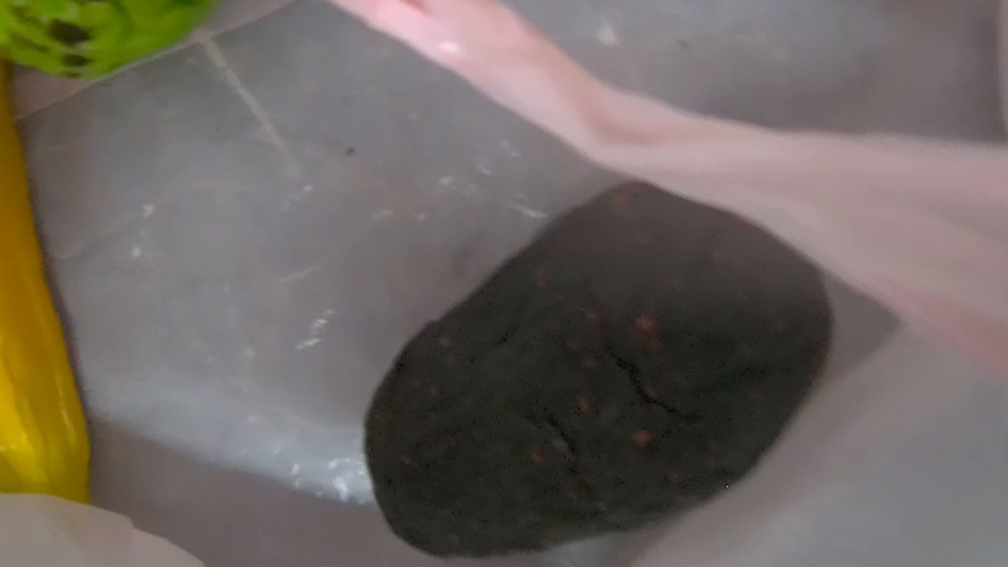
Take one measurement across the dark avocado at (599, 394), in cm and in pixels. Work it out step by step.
Real span ≈ 4.9 cm
Endpoints: (497, 270), (693, 507)
Apparent span = √((693 - 497)² + (507 - 270)²) = 308 px
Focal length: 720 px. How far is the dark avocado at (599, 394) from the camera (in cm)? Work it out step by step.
Distance from the camera = focal length × real span / apparent span = 720 × 4.9 / 308 = 11.5 cm
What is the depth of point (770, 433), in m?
0.117
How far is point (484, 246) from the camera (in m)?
0.160
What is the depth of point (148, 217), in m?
0.172
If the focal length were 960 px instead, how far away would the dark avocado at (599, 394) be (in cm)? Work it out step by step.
Distance from the camera = focal length × real span / apparent span = 960 × 4.9 / 308 = 15.3 cm
